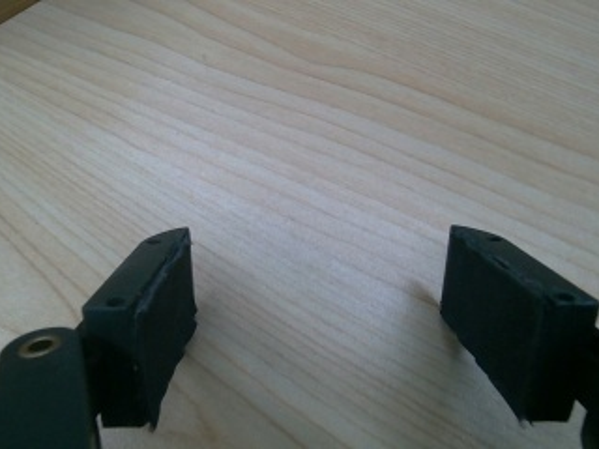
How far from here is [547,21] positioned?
0.174 m

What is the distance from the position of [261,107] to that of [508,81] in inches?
3.69

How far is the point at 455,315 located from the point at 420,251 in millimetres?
23

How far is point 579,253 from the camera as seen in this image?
12.0 cm

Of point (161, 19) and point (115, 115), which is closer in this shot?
point (115, 115)

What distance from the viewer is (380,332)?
106 millimetres

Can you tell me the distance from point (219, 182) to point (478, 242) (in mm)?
77

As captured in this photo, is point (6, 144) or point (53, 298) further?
point (6, 144)

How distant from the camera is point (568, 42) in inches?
6.61

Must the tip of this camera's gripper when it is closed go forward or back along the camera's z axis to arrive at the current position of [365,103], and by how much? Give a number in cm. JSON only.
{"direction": "forward", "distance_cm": 3.3}

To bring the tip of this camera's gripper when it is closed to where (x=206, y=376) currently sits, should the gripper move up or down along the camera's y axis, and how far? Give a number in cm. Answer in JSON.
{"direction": "down", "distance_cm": 3.1}

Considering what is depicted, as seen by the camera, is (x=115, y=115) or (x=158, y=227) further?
(x=115, y=115)

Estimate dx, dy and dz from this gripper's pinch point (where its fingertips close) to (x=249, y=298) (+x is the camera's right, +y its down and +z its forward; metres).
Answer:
(-0.018, 0.013, -0.004)

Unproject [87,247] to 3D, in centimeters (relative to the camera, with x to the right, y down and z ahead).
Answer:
(-6.0, 0.7, 11.3)

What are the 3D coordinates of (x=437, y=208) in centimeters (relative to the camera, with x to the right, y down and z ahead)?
(4.2, -0.5, 12.6)

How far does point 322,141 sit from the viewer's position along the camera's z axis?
0.448 ft

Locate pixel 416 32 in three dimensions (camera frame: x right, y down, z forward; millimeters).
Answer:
(48, -78, 167)

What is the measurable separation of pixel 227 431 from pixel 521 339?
0.065 m

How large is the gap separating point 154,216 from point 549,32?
173 mm

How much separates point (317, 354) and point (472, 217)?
6.3cm

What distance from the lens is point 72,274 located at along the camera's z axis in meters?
0.109

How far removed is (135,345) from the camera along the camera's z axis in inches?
2.38

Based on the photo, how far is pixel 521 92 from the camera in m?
0.152

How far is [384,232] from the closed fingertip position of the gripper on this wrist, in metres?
0.022

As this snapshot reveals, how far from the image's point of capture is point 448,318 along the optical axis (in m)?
0.106

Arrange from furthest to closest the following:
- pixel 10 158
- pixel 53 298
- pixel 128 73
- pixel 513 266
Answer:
pixel 128 73, pixel 10 158, pixel 53 298, pixel 513 266

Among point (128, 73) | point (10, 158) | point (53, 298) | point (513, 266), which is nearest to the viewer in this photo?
point (513, 266)
